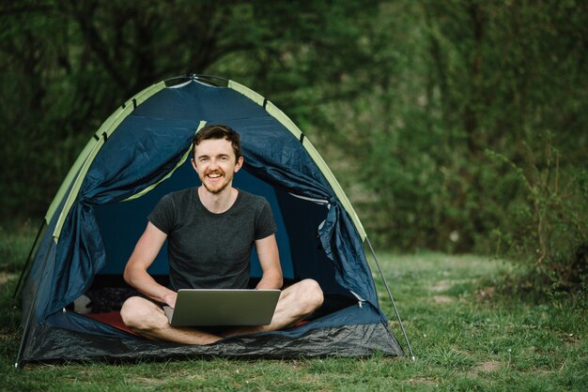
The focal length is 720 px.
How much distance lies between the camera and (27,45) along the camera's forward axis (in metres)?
10.2

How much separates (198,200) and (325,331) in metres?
1.07

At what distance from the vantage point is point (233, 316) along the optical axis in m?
3.87

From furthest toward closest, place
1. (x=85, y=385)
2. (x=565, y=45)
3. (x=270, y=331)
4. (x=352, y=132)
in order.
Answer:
1. (x=352, y=132)
2. (x=565, y=45)
3. (x=270, y=331)
4. (x=85, y=385)

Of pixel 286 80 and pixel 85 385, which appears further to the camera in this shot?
pixel 286 80

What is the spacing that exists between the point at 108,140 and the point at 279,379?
1.88 meters

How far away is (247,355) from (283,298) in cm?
43

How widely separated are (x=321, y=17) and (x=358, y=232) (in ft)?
21.6

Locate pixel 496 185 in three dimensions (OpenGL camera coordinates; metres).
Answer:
(2.86, 0.15, -10.13)

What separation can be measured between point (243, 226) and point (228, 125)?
0.73 metres

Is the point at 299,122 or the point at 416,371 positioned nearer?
the point at 416,371

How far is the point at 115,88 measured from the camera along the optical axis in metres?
10.7

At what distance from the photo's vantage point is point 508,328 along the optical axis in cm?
462

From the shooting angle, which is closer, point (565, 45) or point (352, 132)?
point (565, 45)

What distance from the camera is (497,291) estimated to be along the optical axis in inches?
223

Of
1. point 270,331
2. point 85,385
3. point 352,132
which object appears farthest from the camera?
point 352,132

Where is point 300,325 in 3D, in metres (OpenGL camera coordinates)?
(0.04, -0.76, -4.16)

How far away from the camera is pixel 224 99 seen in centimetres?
480

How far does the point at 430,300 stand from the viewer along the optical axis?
5.69 m

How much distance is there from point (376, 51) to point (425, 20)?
3.31ft

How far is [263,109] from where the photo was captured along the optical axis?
15.7 feet

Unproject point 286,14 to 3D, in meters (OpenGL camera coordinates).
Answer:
(-0.11, 2.61, -10.30)

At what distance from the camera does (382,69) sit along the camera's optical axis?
11.3 m
